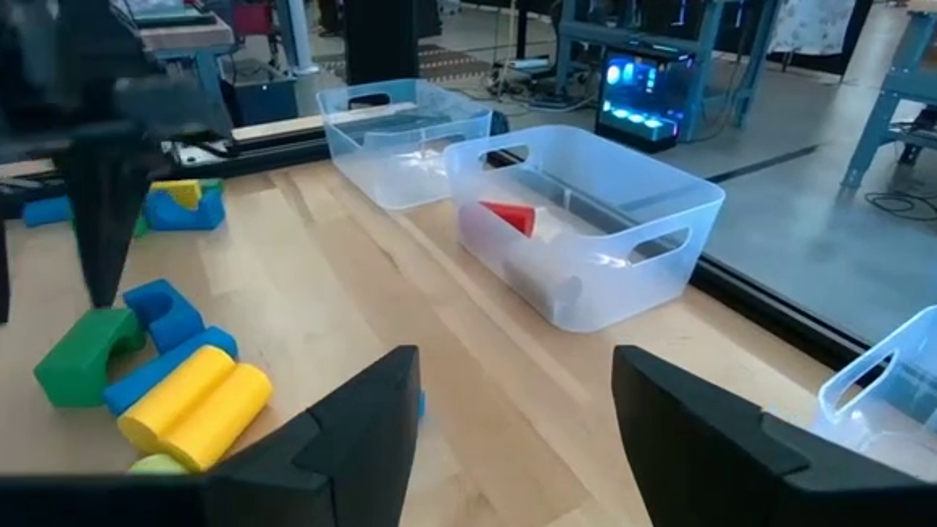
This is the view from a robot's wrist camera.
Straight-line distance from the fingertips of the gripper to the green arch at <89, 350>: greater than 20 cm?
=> Yes.
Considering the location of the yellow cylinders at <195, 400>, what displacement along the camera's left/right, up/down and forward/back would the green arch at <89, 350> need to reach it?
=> 7.9 cm to the right, then 2.4 cm down, then 2.7 cm back.
